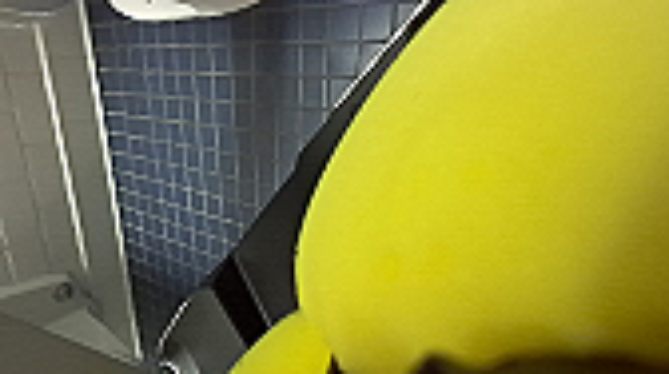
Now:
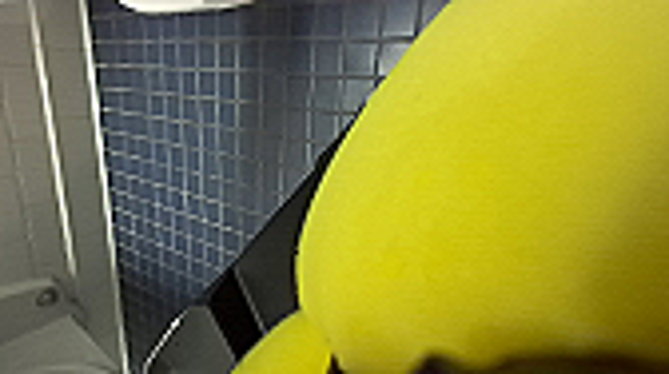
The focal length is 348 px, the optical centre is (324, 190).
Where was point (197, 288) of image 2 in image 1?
[203, 277]
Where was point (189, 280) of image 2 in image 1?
[196, 272]
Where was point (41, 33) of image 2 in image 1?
[45, 42]
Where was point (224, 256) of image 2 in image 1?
[228, 248]
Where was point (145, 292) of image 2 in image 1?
[153, 284]
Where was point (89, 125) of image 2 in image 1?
[94, 128]
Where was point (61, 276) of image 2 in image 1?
[76, 272]
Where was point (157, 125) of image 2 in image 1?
[159, 126]
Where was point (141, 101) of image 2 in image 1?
[142, 104]
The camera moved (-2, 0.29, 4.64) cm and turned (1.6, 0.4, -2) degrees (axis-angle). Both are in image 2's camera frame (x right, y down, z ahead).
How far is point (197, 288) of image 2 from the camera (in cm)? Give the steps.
Same point in image 1: (203, 277)
Lens distortion: small
Without the rotation = (203, 277) rotated by (-1.6, -0.4, 2) degrees = (196, 283)
Parallax in y = 283 - 288 = -5 px, too small to triangulate
Estimated depth ~ 82.8 cm
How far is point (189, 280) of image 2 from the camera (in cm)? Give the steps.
Same point in image 1: (196, 272)
Lens distortion: small
Without the rotation = (196, 272) rotated by (-1.6, -0.4, 2) degrees = (189, 278)
Parallax in y = 278 - 280 = -2 px, too small to triangulate
Estimated depth ~ 83.7 cm
